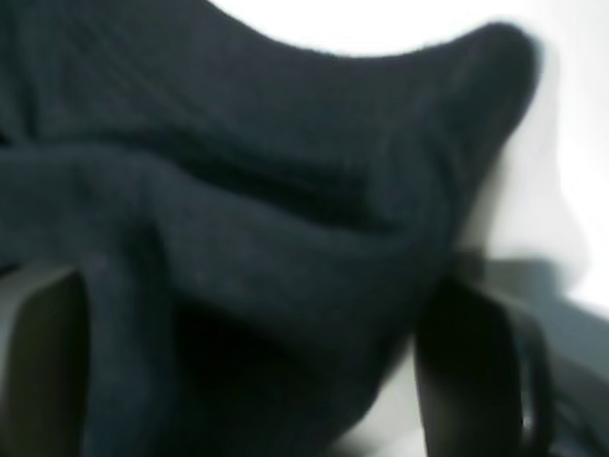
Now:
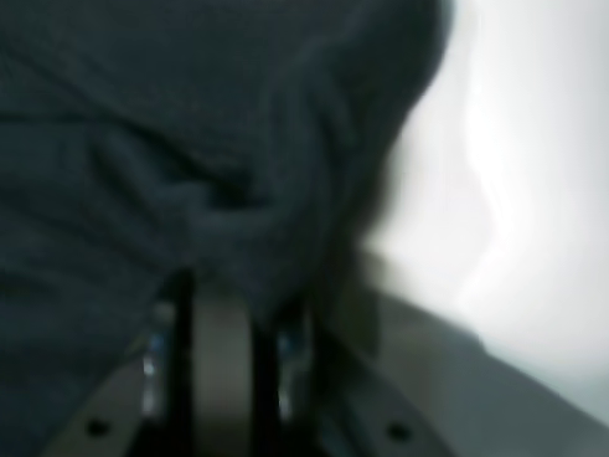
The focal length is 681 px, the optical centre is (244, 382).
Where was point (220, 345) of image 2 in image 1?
moved
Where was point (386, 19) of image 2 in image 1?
moved
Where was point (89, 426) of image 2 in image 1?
on the gripper
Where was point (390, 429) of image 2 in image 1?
on the gripper
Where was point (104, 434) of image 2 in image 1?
on the gripper
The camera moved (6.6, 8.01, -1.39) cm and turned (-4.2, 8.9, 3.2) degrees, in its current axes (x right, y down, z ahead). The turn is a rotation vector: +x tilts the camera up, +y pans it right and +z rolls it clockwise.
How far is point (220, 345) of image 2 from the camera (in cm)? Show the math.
Match in image 1: it moved, so can't triangulate
Estimated depth ≈ 9.5 cm
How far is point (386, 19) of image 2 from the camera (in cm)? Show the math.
Match in image 1: it moved, so can't triangulate
Estimated depth ≈ 11.2 cm
